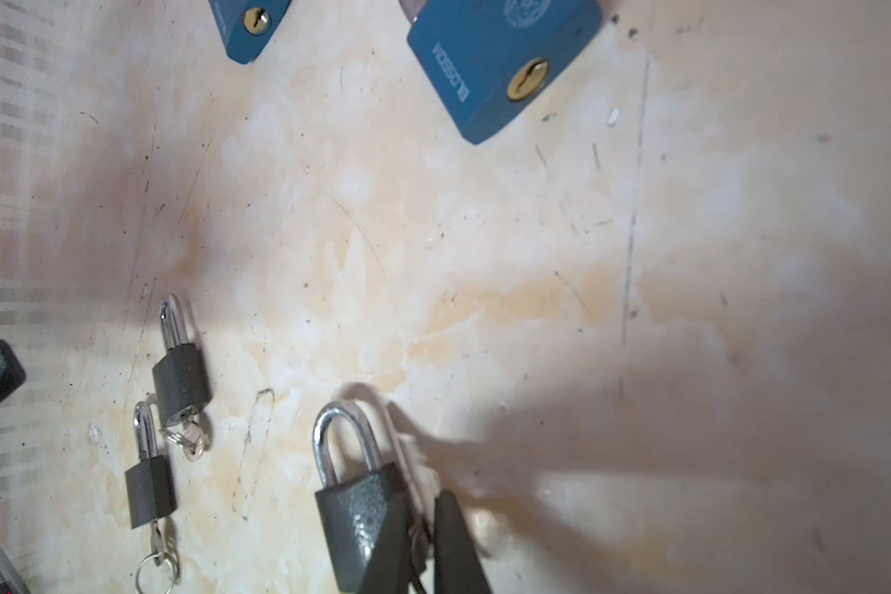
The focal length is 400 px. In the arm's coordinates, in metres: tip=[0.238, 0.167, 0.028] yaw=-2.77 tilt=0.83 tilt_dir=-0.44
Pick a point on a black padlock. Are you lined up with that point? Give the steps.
Black padlock: at (354, 502)
Going straight down, the gripper lands at: (454, 494)
Gap right in the image ≈ -0.027 m
Gap up in the image ≈ -0.005 m
Image right, in the arm's axes = (cos(yaw), sin(yaw)) = (cos(-2.77), sin(-2.77)) = (-0.932, -0.363)
Image up, in the arm's axes = (-sin(yaw), cos(yaw)) = (0.363, -0.932)
Move = gap right · image right + gap up · image up = -0.027 · (-0.932, -0.363) + (-0.005) · (0.363, -0.932) = (0.023, 0.014) m
Target = tip + move = (0.238, 0.167) + (0.023, 0.014) = (0.261, 0.181) m
Distance to move = √(0.023² + 0.014²) = 0.027 m
Lined up (within 0.02 m)? 0.027 ≥ 0.02, so no
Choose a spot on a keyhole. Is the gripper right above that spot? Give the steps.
Keyhole: at (530, 76)
Going straight down, the gripper lands at: (454, 494)
Gap right in the image ≈ 0.028 m
Gap up in the image ≈ 0.096 m
Image right, in the arm's axes = (cos(yaw), sin(yaw)) = (cos(-2.77), sin(-2.77)) = (-0.932, -0.363)
Image up, in the arm's axes = (-sin(yaw), cos(yaw)) = (0.363, -0.932)
Move = gap right · image right + gap up · image up = 0.028 · (-0.932, -0.363) + 0.096 · (0.363, -0.932) = (0.009, -0.100) m
Target = tip + move = (0.238, 0.167) + (0.009, -0.100) = (0.247, 0.067) m
Distance to move = √(0.009² + (-0.100)²) = 0.100 m
Lined up (within 0.02 m)? 0.100 ≥ 0.02, so no
